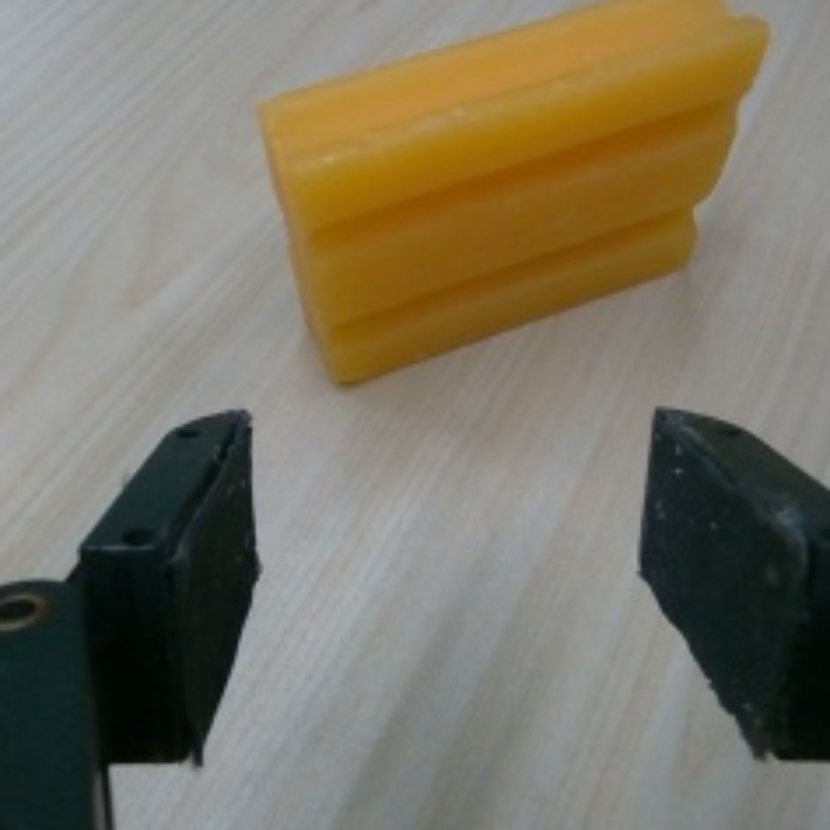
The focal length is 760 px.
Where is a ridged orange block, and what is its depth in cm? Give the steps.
Position in the image: (495, 173)
Opposite edges: (292, 246), (733, 118)
Apparent size = √((733 − 292)² + (246 − 118)²) = 459 px
Physical size ≈ 10.4 cm
Distance = focal length × physical size / apparent size = 760 × 10.4 / 459 = 17.2 cm
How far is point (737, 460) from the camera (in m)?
0.085
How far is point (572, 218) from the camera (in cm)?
17.7
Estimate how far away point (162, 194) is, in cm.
24.6
